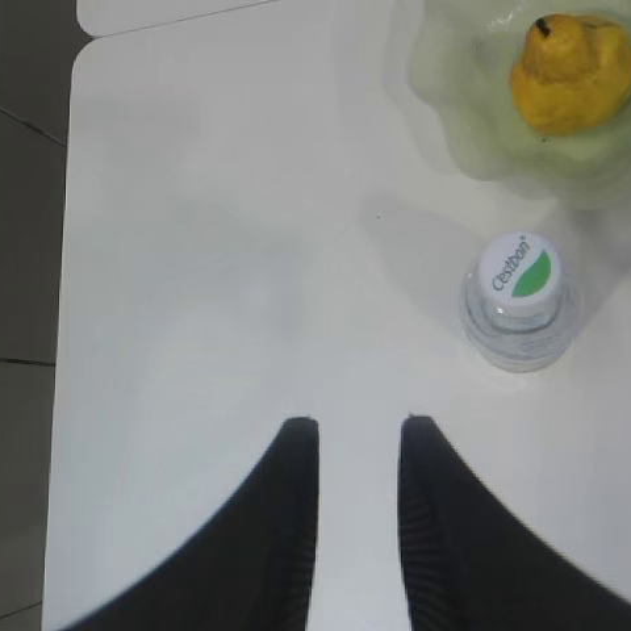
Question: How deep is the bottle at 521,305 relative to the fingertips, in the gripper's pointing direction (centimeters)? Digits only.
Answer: 13.4

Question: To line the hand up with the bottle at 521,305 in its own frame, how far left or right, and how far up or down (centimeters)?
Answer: 6.6 to the right and 2.2 down

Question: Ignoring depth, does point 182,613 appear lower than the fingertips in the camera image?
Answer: yes

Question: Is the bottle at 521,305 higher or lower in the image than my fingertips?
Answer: higher

